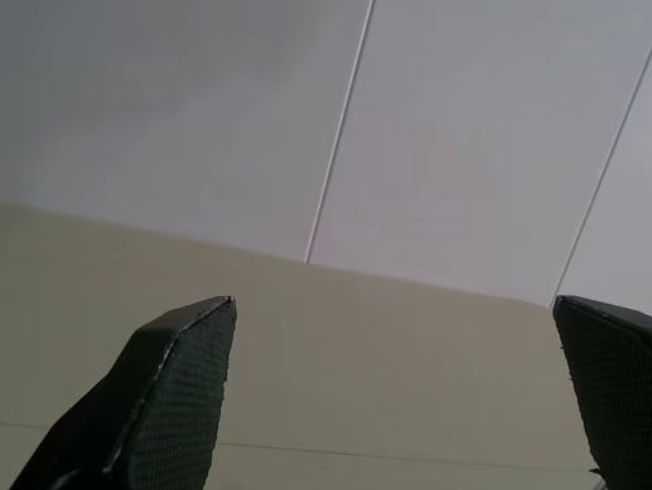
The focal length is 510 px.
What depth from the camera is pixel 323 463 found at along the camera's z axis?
29.1 centimetres

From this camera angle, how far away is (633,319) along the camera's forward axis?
0.077 meters

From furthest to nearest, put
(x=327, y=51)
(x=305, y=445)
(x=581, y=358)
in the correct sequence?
(x=327, y=51) > (x=305, y=445) > (x=581, y=358)

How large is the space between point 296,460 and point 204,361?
0.744 ft

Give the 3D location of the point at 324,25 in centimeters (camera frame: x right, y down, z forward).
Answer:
(-0.2, -25.1, 58.6)

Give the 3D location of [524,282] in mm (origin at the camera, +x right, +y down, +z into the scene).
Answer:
(295, 56, 737)

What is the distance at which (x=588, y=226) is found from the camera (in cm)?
72.8

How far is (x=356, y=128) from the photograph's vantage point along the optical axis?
0.626 meters

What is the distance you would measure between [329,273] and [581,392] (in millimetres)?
560

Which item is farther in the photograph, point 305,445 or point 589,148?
point 589,148

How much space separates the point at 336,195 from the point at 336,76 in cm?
14.3

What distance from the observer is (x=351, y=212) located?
65.7 cm

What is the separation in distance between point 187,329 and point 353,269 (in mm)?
604

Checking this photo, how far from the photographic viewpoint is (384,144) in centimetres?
63.7

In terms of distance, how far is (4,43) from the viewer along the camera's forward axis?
21.86 inches

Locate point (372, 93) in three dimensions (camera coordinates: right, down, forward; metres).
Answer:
(0.056, -0.183, 0.617)

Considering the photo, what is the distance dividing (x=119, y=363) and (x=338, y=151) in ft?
1.888

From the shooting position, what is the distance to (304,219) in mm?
650

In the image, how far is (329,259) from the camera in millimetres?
672

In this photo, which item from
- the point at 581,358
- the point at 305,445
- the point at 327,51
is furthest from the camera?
the point at 327,51

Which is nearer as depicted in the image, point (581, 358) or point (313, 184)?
point (581, 358)

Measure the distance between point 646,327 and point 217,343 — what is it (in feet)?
0.235
